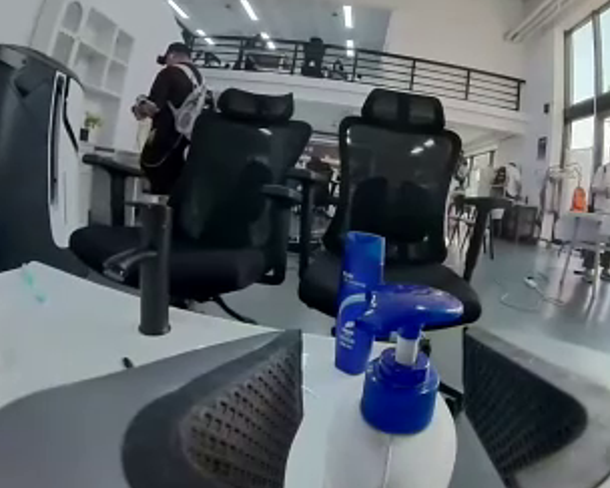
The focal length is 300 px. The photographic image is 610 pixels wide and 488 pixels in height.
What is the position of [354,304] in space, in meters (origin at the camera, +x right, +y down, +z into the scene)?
(0.060, 0.078, 0.386)

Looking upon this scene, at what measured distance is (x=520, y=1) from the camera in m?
4.39

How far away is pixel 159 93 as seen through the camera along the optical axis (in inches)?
77.78

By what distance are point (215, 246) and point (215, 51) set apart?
7067mm

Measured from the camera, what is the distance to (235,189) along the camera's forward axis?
122.3cm

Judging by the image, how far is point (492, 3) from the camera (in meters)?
4.57

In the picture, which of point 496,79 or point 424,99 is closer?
point 424,99

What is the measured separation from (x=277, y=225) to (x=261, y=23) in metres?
7.93

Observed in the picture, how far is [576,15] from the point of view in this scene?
3089 millimetres

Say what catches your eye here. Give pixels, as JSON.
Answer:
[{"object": "bottle", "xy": [386, 470]}]

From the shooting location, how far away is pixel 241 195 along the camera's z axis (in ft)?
4.00

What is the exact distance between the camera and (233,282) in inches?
28.34

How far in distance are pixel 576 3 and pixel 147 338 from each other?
711.4cm

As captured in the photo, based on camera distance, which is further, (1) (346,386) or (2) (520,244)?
(2) (520,244)

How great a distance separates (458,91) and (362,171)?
19.349ft

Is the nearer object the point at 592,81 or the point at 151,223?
the point at 151,223

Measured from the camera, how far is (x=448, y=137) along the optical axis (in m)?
1.12

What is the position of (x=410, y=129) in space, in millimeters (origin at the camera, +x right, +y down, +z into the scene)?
(440, -486, 1169)
